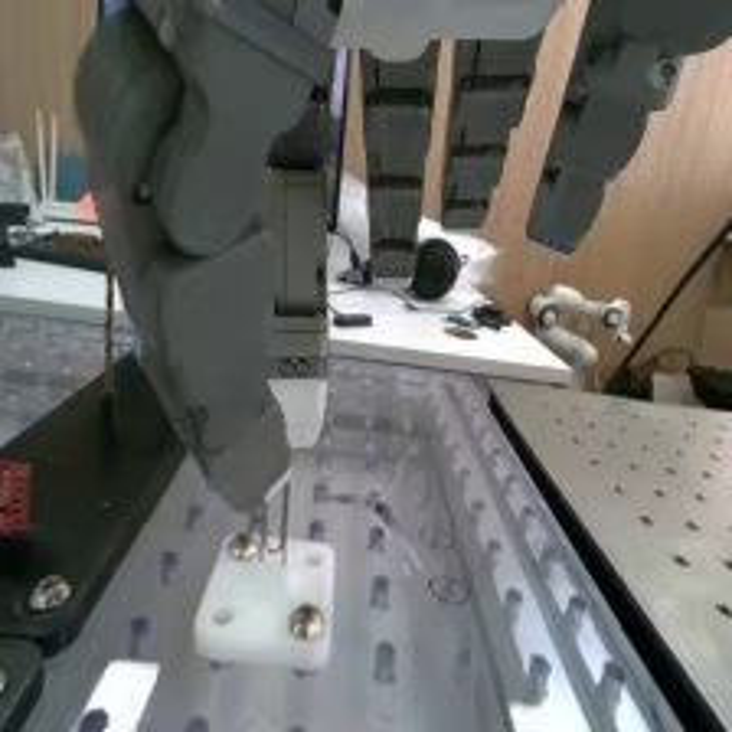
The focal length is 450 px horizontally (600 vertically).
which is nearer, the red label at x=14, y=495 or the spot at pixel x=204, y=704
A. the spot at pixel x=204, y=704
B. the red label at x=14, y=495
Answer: A. the spot at pixel x=204, y=704
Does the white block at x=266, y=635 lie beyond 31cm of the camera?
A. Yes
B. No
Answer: B. No
